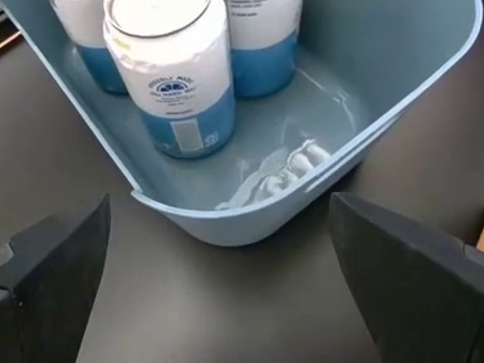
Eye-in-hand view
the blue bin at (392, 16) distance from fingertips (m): 0.18
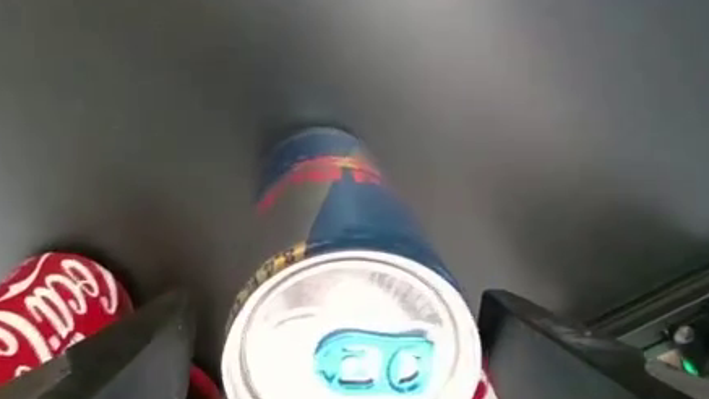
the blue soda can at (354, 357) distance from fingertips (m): 0.01
